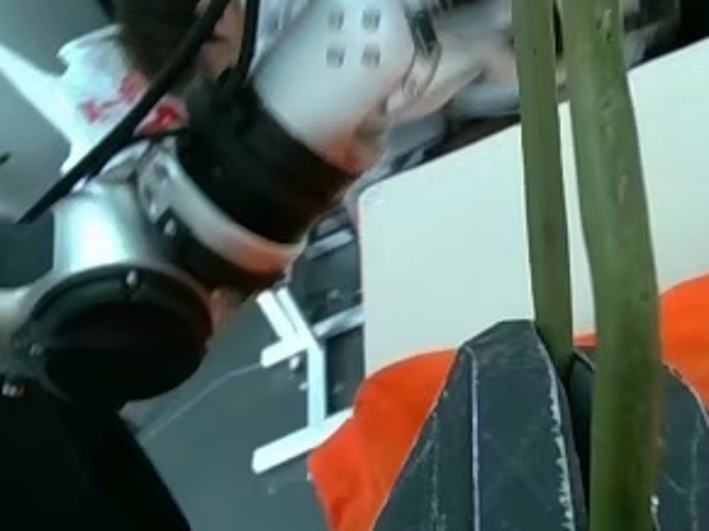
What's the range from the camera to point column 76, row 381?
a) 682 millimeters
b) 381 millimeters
b) 381 millimeters
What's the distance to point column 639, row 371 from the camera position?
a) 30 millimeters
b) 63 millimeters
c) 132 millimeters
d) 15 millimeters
b) 63 millimeters
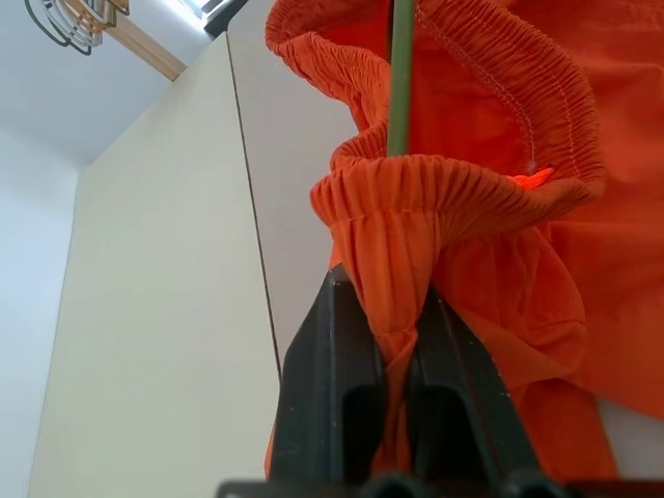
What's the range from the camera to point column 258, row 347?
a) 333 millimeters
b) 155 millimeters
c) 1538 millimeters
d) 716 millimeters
a) 333 millimeters
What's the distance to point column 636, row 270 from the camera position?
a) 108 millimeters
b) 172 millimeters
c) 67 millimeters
b) 172 millimeters
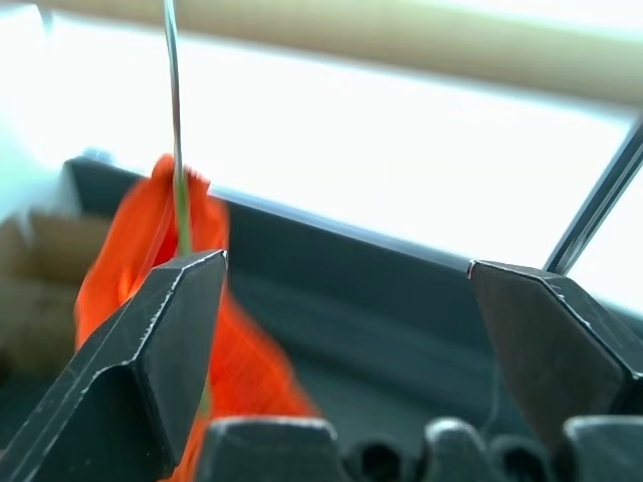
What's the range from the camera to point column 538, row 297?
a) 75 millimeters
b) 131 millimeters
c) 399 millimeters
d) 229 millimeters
a) 75 millimeters
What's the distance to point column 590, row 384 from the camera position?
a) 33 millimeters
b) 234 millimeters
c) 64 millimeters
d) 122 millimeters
c) 64 millimeters
